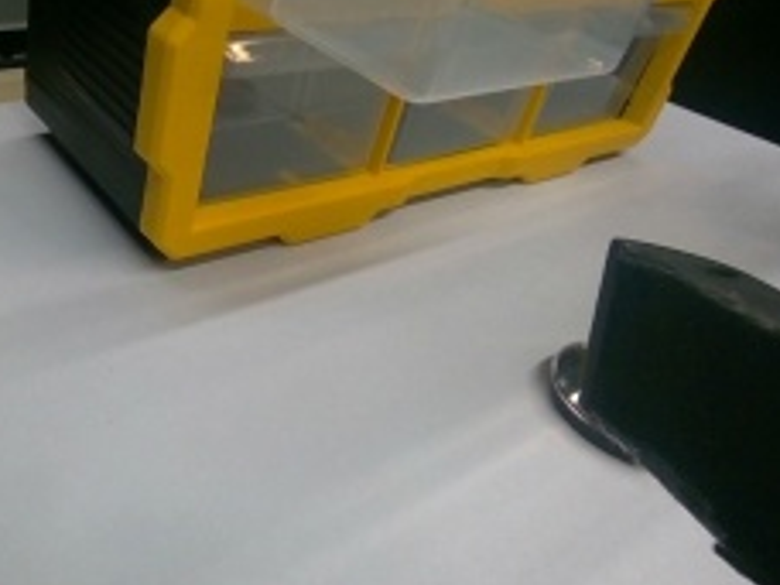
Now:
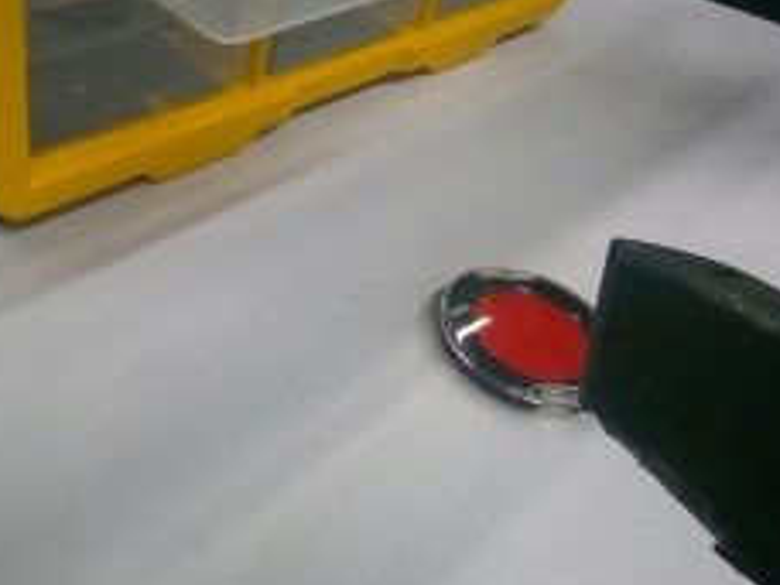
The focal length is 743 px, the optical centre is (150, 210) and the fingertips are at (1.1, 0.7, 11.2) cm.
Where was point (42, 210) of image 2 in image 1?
[196, 253]
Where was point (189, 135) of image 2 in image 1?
[321, 206]
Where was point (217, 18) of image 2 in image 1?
[402, 83]
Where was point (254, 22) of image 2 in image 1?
[434, 87]
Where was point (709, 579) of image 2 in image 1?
out of view
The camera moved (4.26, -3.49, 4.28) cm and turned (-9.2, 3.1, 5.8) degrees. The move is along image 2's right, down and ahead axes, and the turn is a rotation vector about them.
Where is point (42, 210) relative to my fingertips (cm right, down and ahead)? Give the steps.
In image 1: (196, 253)
Lens distortion: small
Corrected for the turn = (196, 253) rotated by (9.2, -3.1, -5.8) degrees = (154, 131)
Shift in x = 154 − 42 = 112 px
Pixels from centre = 154 − 150 = 4 px
Depth = (focal length × move right − pixels from centre × move ahead) ÷ shift = (743 × 4.26 − 4 × 4.28) ÷ 112 = (3165.18 − 17.12) ÷ 112 = 3148.06 ÷ 112 = 28.1 cm
Right of the camera = (x − centre x) × depth ÷ focal length = (42 − 150) × 28.1 ÷ 743 = -4.1 cm
Down from the camera = (y − centre y) × depth ÷ focal length = (210 − 210) × 28.1 ÷ 743 = 0.0 cm
From the fingertips = (right, down, depth) − fingertips = (-4.1, 0.0, 28.1) − (1.1, 0.7, 11.2) = (-5.2, -0.7, 16.9) cm
Between the fingers? no
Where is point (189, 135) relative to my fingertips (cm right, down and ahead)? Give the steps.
In image 1: (321, 206)
Lens distortion: small
Corrected for the turn = (321, 206) rotated by (9.2, -3.1, -5.8) degrees = (274, 71)
Shift in x = 274 − 189 = 85 px
Pixels from centre = 274 − 150 = 124 px
Depth = (focal length × move right − pixels from centre × move ahead) ÷ shift = (743 × 4.26 − 124 × 4.28) ÷ 85 = (3165.18 − 530.72) ÷ 85 = 2634.46 ÷ 85 = 31.0 cm
Right of the camera = (x − centre x) × depth ÷ focal length = (189 − 150) × 31.0 ÷ 743 = 1.6 cm
Down from the camera = (y − centre y) × depth ÷ focal length = (135 − 210) × 31.0 ÷ 743 = -3.1 cm
From the fingertips = (right, down, depth) − fingertips = (1.6, -3.1, 31.0) − (1.1, 0.7, 11.2) = (0.5, -3.8, 19.8) cm
Between the fingers? no
